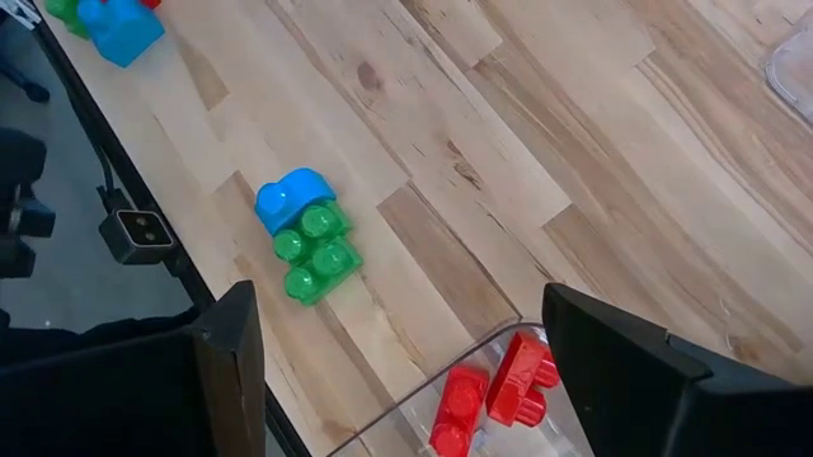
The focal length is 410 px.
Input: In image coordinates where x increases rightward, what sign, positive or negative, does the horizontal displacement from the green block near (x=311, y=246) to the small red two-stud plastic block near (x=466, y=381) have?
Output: Positive.
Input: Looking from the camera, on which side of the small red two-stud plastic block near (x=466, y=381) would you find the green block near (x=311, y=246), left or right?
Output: Left.
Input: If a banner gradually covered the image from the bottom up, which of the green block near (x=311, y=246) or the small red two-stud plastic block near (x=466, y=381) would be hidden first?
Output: The small red two-stud plastic block.
